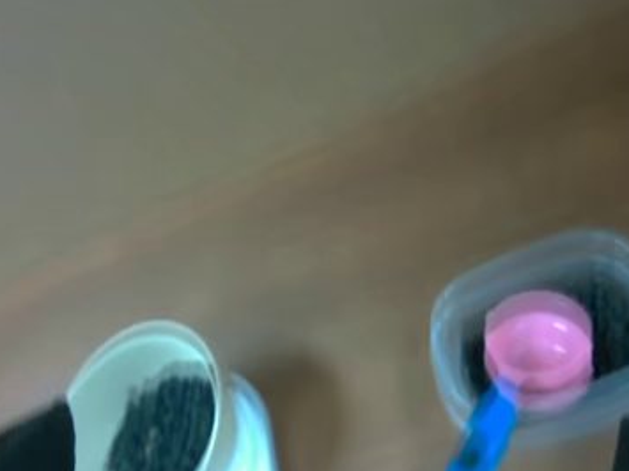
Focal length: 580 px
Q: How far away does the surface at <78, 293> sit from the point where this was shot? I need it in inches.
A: Around 29.1 inches.
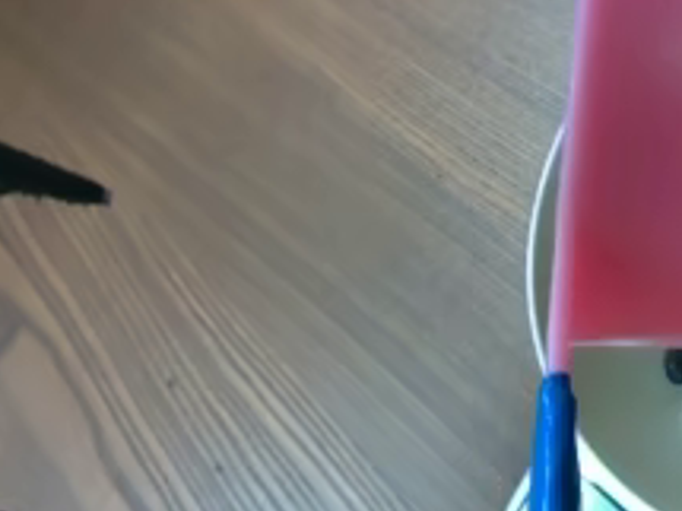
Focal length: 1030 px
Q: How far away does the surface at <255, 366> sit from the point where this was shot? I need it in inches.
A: Around 20.9 inches.
